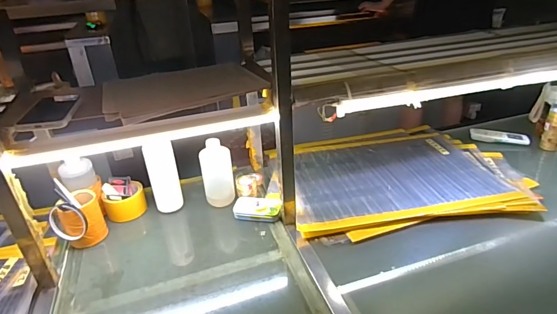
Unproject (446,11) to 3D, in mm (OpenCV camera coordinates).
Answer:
(847, -733, 1913)

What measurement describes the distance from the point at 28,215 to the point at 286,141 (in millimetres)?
490

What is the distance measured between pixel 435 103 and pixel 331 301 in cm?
178.0

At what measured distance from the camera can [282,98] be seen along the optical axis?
717 mm

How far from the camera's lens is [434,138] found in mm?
1200

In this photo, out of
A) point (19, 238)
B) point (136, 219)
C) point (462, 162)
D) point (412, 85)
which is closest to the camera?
point (19, 238)

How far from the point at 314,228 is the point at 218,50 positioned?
1.229 meters

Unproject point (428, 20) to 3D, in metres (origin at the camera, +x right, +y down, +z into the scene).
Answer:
(0.794, -0.722, 1.997)

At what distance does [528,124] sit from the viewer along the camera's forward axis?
3.914 feet

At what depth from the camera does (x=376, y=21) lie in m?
2.244

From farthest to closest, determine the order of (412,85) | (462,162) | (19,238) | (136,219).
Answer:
(462,162), (136,219), (412,85), (19,238)

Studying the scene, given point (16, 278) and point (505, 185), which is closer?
point (16, 278)

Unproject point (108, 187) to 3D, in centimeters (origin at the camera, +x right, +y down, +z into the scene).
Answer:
(-41.1, 7.3, 89.9)

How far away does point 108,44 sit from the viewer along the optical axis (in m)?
1.513

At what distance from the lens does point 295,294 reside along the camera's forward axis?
0.693m

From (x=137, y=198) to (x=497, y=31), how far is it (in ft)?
3.687

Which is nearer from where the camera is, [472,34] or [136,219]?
[136,219]

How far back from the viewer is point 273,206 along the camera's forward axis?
89.1cm

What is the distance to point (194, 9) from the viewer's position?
241.6 centimetres

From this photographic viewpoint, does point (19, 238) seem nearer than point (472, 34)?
Yes

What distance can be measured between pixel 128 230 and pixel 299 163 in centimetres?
49.1

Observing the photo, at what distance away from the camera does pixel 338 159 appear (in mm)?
1106

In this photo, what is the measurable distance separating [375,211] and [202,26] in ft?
6.579
